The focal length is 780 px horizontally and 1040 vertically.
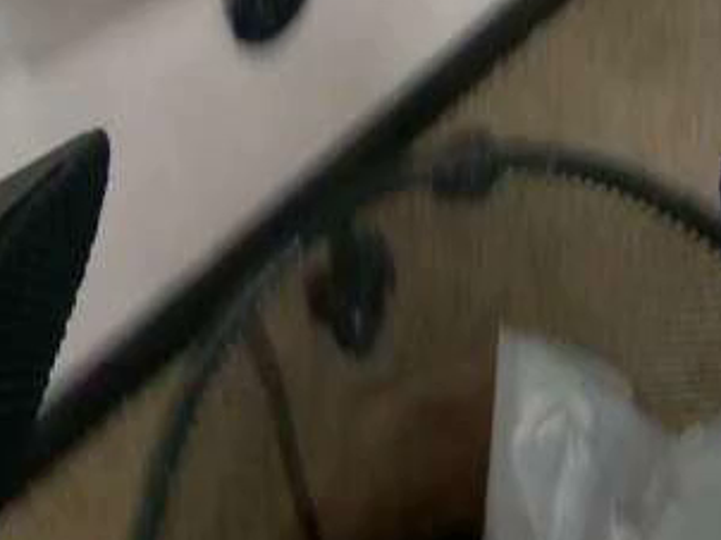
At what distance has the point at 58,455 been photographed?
0.514m

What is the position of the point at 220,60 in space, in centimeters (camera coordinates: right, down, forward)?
(-7.9, -8.8, 43.0)

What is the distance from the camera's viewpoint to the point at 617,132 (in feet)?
2.015

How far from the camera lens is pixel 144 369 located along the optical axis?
0.528 meters

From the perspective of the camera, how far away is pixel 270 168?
20.23 inches

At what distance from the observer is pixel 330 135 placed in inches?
21.25

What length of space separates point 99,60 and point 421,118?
0.286 meters

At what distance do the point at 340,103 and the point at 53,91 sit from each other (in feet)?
0.685

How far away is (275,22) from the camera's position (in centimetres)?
44.3

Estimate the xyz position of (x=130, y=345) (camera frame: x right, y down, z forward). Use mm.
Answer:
(-150, 36, 510)

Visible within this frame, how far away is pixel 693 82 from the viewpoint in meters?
0.631

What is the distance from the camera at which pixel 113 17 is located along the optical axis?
1.189 ft

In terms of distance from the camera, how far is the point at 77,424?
1.681 ft

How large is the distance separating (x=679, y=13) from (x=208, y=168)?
0.430 m

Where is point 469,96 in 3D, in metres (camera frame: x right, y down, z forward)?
(0.088, -0.106, 0.627)
